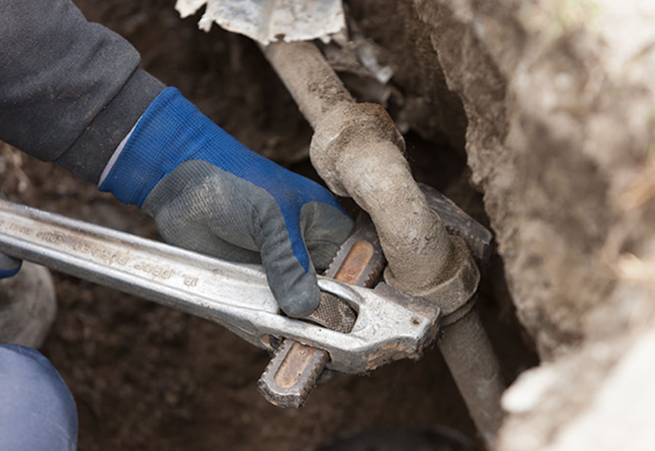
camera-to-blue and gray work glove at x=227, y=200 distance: 23 inches
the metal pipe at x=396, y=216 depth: 22 inches
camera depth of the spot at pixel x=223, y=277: 23 inches
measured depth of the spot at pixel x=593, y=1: 17 inches
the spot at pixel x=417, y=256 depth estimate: 22 inches
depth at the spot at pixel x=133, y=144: 24 inches
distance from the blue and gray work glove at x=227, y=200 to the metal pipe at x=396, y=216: 4 inches
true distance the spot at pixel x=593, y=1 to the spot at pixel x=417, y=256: 8 inches
